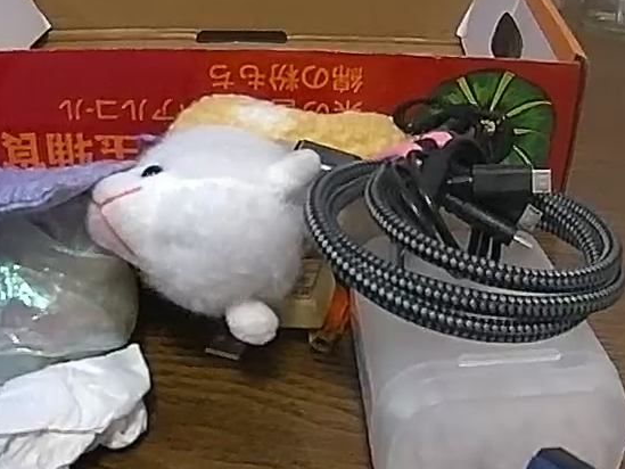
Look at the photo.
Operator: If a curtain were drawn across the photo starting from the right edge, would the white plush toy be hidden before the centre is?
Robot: No.
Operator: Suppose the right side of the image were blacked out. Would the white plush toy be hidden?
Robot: No.
